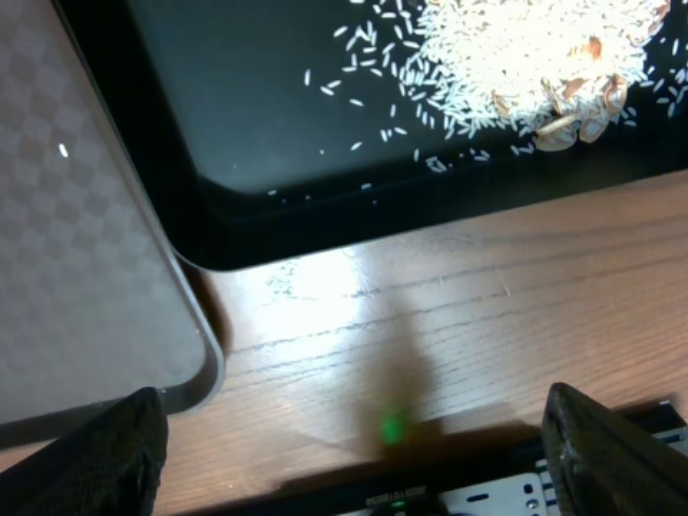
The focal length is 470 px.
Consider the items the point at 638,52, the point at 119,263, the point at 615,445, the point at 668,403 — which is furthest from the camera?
the point at 668,403

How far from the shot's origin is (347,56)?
0.708 feet

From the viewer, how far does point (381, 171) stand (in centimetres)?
24.3

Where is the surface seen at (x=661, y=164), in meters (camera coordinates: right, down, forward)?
(0.146, -0.043, 0.212)

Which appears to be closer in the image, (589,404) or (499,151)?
(589,404)

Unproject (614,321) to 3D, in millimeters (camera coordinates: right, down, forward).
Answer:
(172, 41, 294)

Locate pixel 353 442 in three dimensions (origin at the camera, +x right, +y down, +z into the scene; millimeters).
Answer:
(7, 135, 342)

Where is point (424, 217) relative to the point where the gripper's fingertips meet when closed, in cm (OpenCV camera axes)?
(3.8, -5.4, 12.6)

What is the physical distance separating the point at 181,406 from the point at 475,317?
0.650 ft

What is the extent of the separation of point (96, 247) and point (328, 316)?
14.0 centimetres

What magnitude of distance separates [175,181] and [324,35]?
0.100 metres

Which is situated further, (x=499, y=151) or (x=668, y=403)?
(x=668, y=403)

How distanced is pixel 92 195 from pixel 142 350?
10.5 centimetres

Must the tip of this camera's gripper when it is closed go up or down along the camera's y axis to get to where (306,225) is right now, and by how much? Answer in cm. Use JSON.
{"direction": "up", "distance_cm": 5.1}

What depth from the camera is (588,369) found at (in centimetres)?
31.3

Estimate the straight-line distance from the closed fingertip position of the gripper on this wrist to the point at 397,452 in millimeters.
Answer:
279

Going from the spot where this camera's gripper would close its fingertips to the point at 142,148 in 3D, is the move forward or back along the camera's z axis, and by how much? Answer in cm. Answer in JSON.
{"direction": "forward", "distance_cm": 11.7}

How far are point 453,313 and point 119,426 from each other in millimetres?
234

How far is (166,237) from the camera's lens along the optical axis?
0.702ft

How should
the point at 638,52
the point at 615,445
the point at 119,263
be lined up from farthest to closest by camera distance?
1. the point at 119,263
2. the point at 638,52
3. the point at 615,445

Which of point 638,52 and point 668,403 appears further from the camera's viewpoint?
point 668,403

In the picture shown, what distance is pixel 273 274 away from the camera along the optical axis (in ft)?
0.903

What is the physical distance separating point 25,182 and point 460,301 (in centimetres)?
25.2

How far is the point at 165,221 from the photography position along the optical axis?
21.7cm

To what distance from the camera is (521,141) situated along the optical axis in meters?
0.235

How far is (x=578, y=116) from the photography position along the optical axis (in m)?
0.225

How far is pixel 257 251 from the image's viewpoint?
0.765ft
